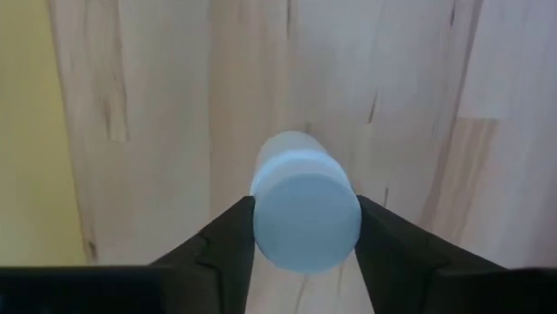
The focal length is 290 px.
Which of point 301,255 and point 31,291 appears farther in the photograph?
point 301,255

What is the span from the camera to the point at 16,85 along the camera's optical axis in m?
0.151

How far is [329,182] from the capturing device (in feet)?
0.301

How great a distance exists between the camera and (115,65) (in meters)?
0.148

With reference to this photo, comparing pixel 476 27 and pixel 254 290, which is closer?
pixel 476 27

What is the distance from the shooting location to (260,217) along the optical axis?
3.67 inches

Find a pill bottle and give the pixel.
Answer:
(306,214)

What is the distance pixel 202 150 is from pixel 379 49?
0.105 m

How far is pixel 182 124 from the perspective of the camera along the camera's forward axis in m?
0.156

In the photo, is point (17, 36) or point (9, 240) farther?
point (9, 240)

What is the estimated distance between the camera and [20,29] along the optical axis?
0.143 m

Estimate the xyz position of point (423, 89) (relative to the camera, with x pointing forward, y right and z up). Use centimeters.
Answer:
(15.1, 7.4, 3.4)

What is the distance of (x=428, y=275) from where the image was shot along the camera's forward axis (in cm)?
6.0

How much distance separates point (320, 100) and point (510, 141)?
106mm

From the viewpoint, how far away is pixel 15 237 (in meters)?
0.174

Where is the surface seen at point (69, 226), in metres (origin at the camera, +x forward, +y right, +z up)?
(0.173, -0.124, -0.042)

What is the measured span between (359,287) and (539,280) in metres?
0.161

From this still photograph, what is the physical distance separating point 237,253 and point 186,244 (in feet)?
0.042
